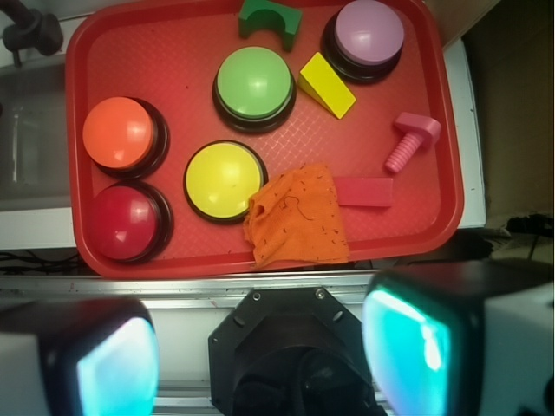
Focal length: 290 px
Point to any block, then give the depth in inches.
(364, 191), 11.4 inches
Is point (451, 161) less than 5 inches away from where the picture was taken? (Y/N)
N
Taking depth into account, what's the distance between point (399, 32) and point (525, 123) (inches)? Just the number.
6.2
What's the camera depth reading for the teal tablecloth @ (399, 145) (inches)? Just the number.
Not found
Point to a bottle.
Not in the image
